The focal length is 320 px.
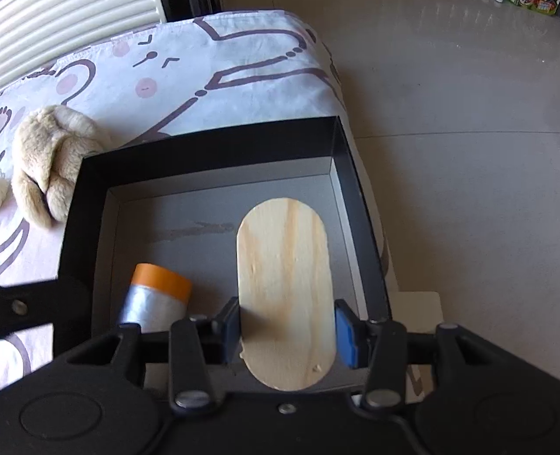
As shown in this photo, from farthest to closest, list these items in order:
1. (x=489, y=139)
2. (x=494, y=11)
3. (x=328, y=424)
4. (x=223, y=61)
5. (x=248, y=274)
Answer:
1. (x=494, y=11)
2. (x=489, y=139)
3. (x=223, y=61)
4. (x=248, y=274)
5. (x=328, y=424)

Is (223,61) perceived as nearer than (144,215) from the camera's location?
No

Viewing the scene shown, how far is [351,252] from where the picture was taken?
0.236 metres

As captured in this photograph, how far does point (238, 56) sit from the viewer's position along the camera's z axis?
369 mm

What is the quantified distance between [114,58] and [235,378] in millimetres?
468

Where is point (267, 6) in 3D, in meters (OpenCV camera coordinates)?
(-0.040, -0.642, 0.789)

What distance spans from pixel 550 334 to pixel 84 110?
0.743m

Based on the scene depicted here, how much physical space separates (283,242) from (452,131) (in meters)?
0.530

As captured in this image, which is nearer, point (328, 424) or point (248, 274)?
point (328, 424)

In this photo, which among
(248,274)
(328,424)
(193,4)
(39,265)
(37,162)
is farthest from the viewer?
(193,4)

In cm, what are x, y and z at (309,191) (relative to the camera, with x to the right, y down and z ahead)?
(2.4, -3.0, 26.8)

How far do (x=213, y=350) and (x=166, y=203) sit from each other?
0.653 ft

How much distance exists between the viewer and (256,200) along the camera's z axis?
267 mm

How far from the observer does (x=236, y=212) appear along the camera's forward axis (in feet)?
0.865

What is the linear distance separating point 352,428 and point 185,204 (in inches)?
9.68

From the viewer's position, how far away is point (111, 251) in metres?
0.249

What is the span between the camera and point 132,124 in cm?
32.9

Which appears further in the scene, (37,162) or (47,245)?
(47,245)

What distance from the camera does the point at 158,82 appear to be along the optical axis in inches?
14.21

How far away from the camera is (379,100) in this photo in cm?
56.4

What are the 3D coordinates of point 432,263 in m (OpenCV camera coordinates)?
(0.212, 0.050, 0.417)

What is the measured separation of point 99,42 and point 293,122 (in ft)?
1.431

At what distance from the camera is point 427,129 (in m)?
0.527
